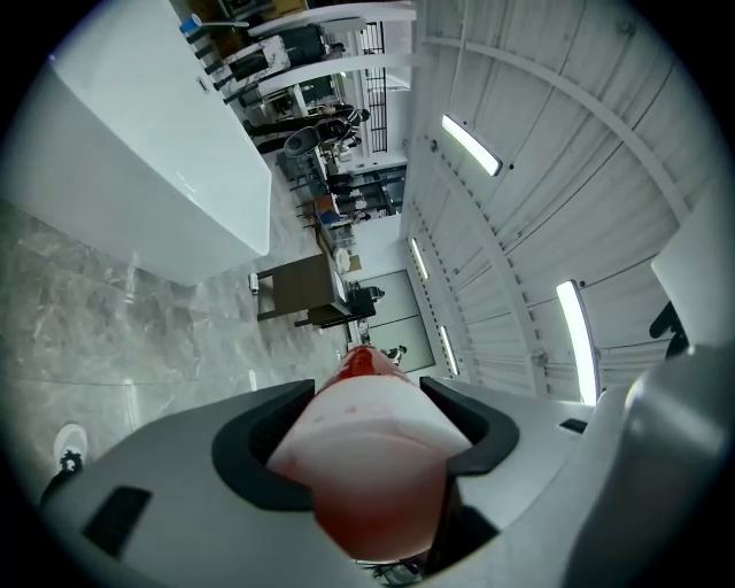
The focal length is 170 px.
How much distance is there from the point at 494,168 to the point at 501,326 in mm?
2178

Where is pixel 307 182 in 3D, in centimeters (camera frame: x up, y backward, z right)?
(240.1, -318.4, -123.6)

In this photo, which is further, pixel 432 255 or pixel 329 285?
pixel 432 255

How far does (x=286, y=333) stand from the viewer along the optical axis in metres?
1.831

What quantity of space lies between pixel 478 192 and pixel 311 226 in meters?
3.368

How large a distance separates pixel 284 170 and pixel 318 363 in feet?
11.569

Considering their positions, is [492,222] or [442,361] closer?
[492,222]

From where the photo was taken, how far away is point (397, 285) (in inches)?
186.08

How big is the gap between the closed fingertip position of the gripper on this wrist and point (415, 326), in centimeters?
456.0

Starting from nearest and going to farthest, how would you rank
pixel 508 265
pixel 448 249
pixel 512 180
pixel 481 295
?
pixel 512 180 < pixel 508 265 < pixel 481 295 < pixel 448 249

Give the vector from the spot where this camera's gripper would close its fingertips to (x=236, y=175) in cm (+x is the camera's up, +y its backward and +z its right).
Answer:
(61.4, -48.8, -61.0)

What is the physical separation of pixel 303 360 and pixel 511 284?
9.082 feet

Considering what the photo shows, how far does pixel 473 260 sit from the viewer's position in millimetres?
2593

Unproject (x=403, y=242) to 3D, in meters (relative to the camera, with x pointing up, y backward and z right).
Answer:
(1.522, -4.819, 1.083)

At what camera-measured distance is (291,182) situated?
119.59 inches

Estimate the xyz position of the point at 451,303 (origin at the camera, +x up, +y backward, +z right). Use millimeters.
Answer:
(-178, -3609, 1896)

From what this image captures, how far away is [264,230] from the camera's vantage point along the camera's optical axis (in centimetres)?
81.5

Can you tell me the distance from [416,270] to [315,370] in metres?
3.562

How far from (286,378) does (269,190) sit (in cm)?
165.8

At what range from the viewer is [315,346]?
2.570 meters

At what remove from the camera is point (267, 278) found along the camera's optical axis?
1690 millimetres

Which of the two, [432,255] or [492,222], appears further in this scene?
[432,255]

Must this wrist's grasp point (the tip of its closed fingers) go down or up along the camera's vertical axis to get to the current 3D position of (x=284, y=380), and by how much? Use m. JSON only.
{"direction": "down", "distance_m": 0.785}

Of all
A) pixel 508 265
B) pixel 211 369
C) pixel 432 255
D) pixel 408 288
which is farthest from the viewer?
pixel 408 288

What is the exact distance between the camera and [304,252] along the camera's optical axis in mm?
3169

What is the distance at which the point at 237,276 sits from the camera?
1.233 metres

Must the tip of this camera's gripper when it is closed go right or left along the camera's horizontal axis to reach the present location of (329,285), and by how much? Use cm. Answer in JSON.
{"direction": "left", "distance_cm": 31.0}
